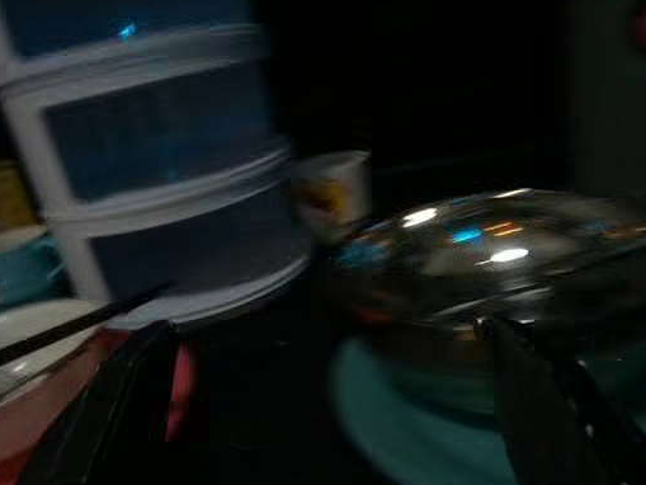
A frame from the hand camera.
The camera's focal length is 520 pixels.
Input: is the camera less than 340 millimetres away from the spot at pixel x=50, y=262
Answer yes or no.
Output: no
Input: is the camera less than 200 millimetres away from the spot at pixel x=159, y=222
Answer yes or no.
Output: no
Input: is the camera less than 500 millimetres away from the spot at pixel x=268, y=413
Answer yes or no.
Output: yes
Input: is the camera less than 400 millimetres away from the spot at pixel x=277, y=447
Answer yes or no.
Output: yes
Input: is the camera less than 180 millimetres away from the spot at pixel x=312, y=378
Answer yes or no.
Output: no
Input: is the camera less than 300 millimetres away from the spot at pixel x=272, y=262
Answer yes or no.
Output: no
Input: What's the camera depth reading for the spot at pixel x=552, y=376? (Unit: millimetres) A rough figure will do.
Output: 82
